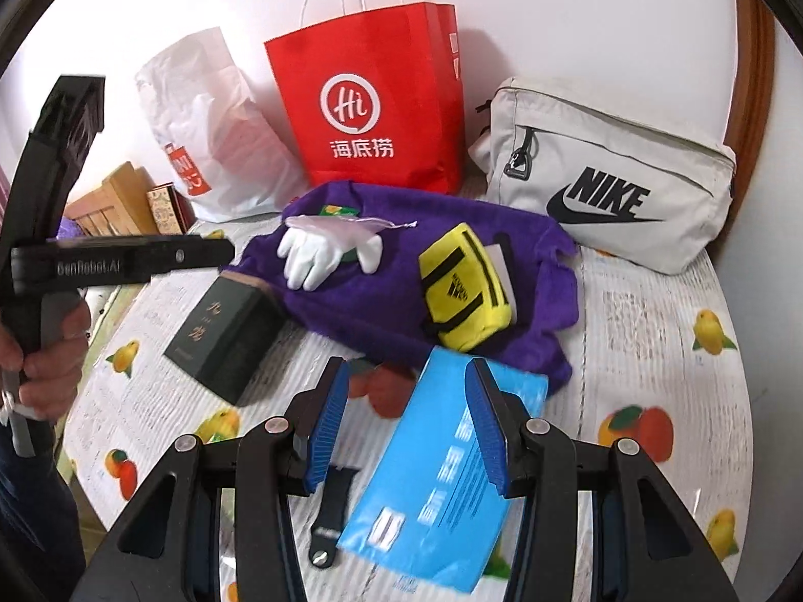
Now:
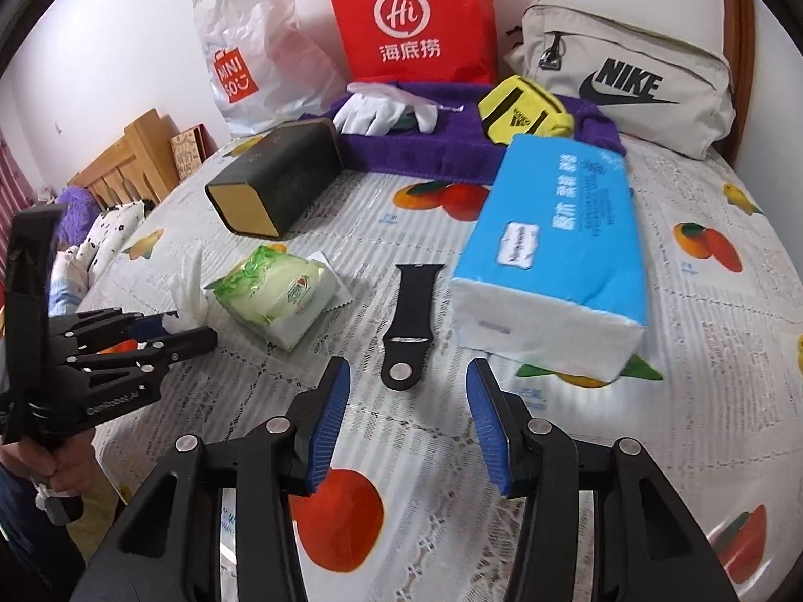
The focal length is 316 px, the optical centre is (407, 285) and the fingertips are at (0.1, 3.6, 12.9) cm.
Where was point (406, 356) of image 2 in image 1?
[325, 545]
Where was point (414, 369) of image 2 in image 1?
[329, 556]
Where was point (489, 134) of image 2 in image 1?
[427, 298]
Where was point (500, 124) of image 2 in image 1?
[438, 289]
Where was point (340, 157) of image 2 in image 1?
[281, 313]
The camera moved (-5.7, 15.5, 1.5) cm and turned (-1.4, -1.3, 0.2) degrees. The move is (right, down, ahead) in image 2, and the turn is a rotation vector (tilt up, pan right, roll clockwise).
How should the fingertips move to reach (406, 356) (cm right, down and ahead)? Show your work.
Same point in image 1: (325, 545)
Lens distortion: too large to triangulate
Depth ~ 16.1 cm
Right of the camera = (x - centre x) * depth / focal length = (406 - 407) * 16.1 / 316 = -0.1 cm
Down from the camera = (y - centre y) * depth / focal length = (356 - 285) * 16.1 / 316 = 3.6 cm
Offset = (right, down, depth) - fingertips = (-0.1, 3.6, 16.1) - (0.1, 3.6, 12.9) = (-0.2, 0.0, 3.2) cm
Between the fingers? no
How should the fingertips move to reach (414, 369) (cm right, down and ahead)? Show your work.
Same point in image 1: (329, 556)
Lens distortion: too large to triangulate
Depth ~ 15.3 cm
Right of the camera = (x - centre x) * depth / focal length = (414 - 407) * 15.3 / 316 = 0.3 cm
Down from the camera = (y - centre y) * depth / focal length = (369 - 285) * 15.3 / 316 = 4.1 cm
Offset = (right, down, depth) - fingertips = (0.3, 4.1, 15.3) - (0.1, 3.6, 12.9) = (0.2, 0.5, 2.4) cm
Between the fingers? no
